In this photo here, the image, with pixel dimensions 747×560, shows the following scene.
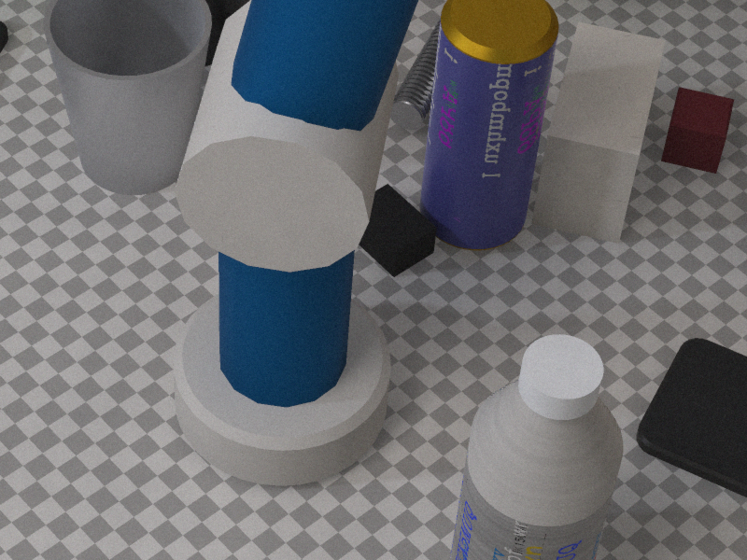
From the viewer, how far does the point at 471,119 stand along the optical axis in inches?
34.50

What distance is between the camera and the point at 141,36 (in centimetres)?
95.7

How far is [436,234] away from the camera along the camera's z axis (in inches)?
37.23

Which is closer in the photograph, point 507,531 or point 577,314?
point 507,531

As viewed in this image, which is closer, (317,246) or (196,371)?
(317,246)

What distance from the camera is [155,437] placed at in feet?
2.842

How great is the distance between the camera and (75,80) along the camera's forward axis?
0.894 meters

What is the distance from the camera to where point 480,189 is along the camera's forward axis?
0.909 meters

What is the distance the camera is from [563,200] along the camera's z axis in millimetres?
943

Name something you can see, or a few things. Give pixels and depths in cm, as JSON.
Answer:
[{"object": "block", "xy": [397, 232], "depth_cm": 92.8}]

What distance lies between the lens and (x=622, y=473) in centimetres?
86.8

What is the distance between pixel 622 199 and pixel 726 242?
0.215 ft

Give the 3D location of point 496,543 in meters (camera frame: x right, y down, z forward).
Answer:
(0.048, 0.103, 0.758)

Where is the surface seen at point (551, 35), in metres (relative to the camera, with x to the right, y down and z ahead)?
(0.079, -0.108, 0.857)

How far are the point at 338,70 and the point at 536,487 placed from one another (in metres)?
0.174

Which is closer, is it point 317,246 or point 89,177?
point 317,246

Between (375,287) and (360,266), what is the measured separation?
0.049ft

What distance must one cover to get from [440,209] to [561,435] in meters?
0.236
